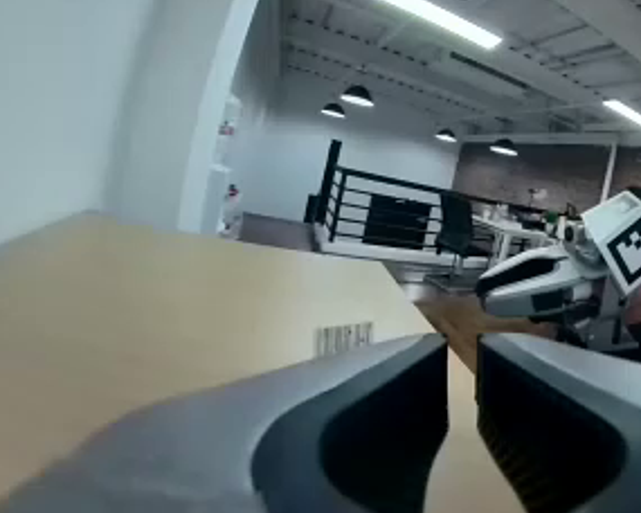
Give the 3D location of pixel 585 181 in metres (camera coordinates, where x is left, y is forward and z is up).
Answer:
(-3.733, 3.788, 0.913)

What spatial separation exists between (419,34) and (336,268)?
3.521 metres

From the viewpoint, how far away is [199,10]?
1.217m

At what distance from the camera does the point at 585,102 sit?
317.9 cm

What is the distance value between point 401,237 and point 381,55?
100.61 inches

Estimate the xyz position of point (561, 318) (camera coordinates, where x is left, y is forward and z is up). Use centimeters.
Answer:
(-24.8, 31.4, -8.2)

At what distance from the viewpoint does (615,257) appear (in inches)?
9.81

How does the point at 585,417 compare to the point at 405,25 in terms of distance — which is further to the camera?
the point at 405,25

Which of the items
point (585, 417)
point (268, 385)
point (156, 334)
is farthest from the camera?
point (156, 334)

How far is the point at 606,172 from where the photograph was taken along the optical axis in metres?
3.608

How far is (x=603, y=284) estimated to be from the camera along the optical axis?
0.877 ft

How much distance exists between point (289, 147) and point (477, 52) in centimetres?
286.0

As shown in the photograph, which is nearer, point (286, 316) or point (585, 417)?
point (585, 417)

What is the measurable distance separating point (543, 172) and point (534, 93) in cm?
117.5

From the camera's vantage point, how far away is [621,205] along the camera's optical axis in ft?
0.841

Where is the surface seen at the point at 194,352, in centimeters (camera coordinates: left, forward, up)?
(20.6, 59.4, -15.7)

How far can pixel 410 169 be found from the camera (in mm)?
4465

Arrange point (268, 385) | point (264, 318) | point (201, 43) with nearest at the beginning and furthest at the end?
point (268, 385) < point (264, 318) < point (201, 43)

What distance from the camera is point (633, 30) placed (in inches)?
60.60

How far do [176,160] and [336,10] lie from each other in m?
3.339

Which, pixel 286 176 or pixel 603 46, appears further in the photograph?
pixel 286 176

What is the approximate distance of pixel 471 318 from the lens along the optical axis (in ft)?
9.641

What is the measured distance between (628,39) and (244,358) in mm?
3248
